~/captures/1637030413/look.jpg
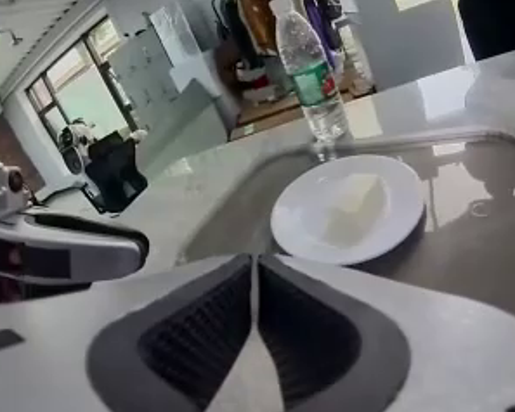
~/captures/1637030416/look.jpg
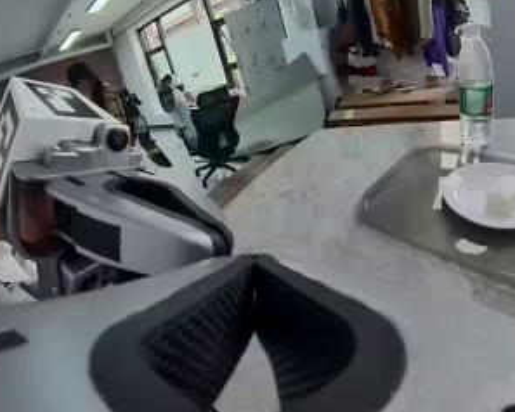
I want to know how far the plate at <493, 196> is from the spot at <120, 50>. 614.2 centimetres
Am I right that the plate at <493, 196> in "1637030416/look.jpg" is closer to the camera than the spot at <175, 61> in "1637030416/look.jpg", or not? yes
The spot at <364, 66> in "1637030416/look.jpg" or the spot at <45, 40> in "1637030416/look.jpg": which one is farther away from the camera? the spot at <45, 40> in "1637030416/look.jpg"
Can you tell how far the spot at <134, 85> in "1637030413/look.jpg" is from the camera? 290.2 centimetres
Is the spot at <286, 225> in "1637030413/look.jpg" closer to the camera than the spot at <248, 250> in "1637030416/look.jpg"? yes
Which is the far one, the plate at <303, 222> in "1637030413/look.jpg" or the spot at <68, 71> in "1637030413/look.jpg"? the spot at <68, 71> in "1637030413/look.jpg"
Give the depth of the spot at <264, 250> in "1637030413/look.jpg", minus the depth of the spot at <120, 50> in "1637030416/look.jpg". -415.8 centimetres
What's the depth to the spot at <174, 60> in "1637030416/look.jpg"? 453.3 centimetres
